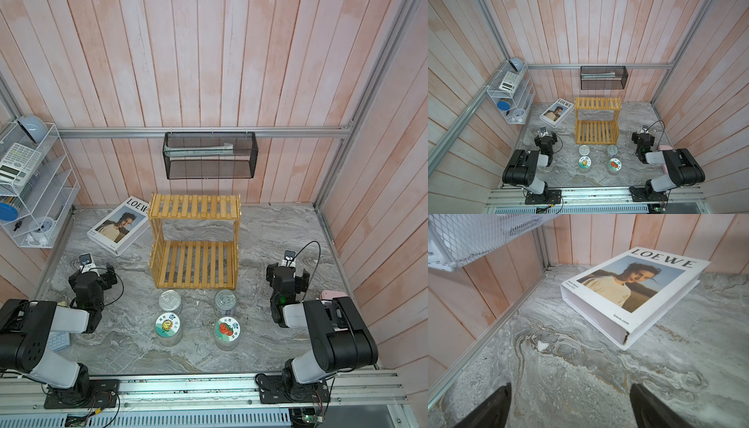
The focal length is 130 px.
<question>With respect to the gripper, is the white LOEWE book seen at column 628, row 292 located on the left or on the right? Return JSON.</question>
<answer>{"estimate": "right"}</answer>
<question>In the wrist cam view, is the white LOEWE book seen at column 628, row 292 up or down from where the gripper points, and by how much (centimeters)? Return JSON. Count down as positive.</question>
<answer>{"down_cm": -2.2}</answer>
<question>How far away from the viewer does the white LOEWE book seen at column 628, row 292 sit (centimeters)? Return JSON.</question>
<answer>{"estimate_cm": 22.3}</answer>
